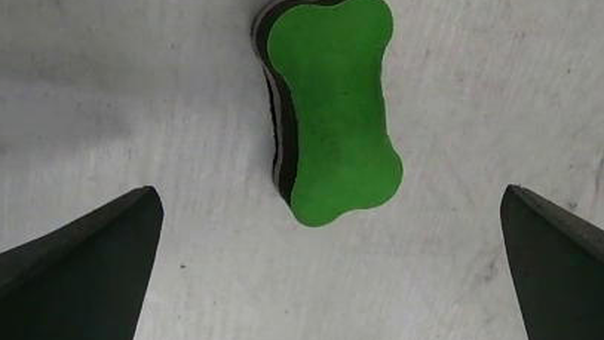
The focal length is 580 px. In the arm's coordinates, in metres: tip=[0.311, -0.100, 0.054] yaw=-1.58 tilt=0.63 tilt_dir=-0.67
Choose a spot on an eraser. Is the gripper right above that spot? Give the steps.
Eraser: at (333, 109)
Where the gripper would land: (285, 149)
Gap right in the picture ≈ 0.014 m
Gap up in the picture ≈ 0.013 m
Picture right, in the arm's axes = (cos(yaw), sin(yaw)) = (cos(-1.58), sin(-1.58)) = (-0.009, -1.000)
Picture up, in the arm's axes = (-sin(yaw), cos(yaw)) = (1.000, -0.009)
Move = gap right × picture right + gap up × picture up = 0.014 × (-0.009, -1.000) + 0.013 × (1.000, -0.009) = (0.013, -0.014) m
Goal = tip + move = (0.311, -0.100) + (0.013, -0.014) = (0.324, -0.114) m
Length of the move = √(0.013² + (-0.014)²) = 0.019 m
Lined up (within 0.02 m)? 0.019 < 0.02, so yes
